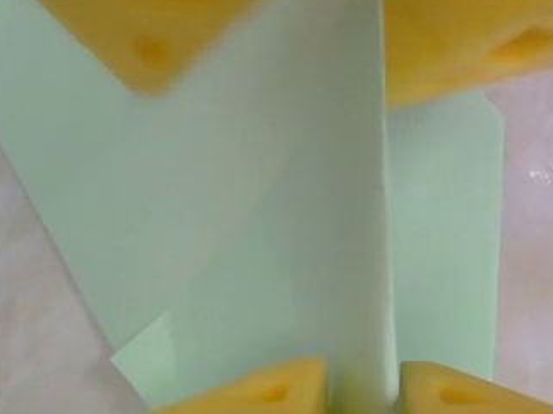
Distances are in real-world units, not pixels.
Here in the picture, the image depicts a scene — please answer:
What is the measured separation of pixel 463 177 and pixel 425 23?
7.0 centimetres

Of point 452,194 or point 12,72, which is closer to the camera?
point 452,194

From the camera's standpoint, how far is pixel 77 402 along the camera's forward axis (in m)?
0.14

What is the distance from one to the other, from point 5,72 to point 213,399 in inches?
4.61

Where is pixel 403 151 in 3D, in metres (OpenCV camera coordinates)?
(0.028, -0.012, 0.147)

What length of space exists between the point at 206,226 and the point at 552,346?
7.2cm

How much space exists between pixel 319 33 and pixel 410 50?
0.055 ft

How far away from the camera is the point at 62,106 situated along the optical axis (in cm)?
16.1

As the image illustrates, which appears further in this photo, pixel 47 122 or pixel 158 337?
pixel 47 122

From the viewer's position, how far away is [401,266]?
13.8 centimetres

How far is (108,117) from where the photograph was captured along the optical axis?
0.16m

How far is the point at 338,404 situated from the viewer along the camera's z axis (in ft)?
0.33

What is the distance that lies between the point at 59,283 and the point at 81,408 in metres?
0.03

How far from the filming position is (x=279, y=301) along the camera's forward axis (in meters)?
0.13

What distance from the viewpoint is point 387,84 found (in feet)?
0.30

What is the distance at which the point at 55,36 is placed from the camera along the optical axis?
0.17m

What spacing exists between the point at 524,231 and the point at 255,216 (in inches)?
2.20

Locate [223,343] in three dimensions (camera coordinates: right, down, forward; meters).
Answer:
(-0.010, 0.026, 0.133)

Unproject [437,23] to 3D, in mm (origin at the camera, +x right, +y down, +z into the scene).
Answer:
(19, -22, 78)

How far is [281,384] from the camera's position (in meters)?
0.09

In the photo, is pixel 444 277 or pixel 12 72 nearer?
pixel 444 277
